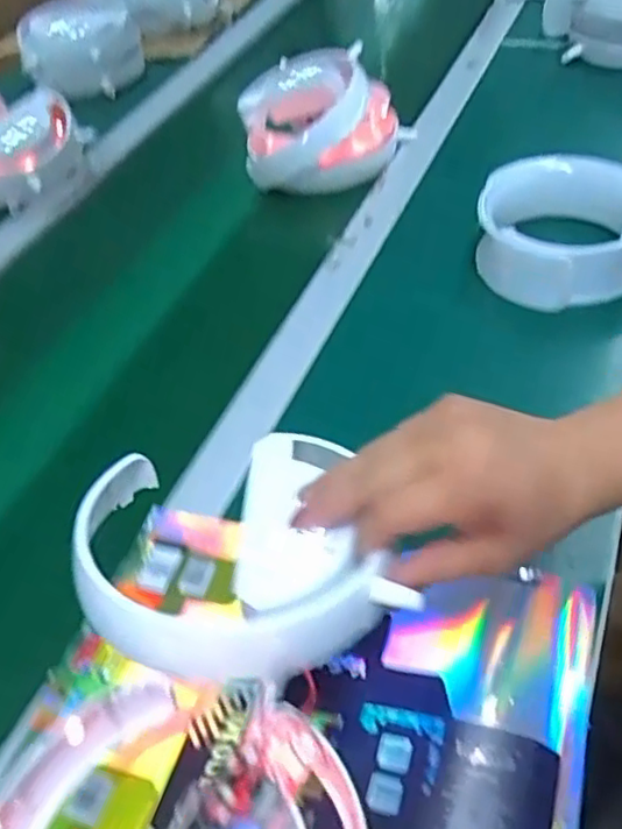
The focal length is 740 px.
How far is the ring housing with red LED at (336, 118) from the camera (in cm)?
79.2
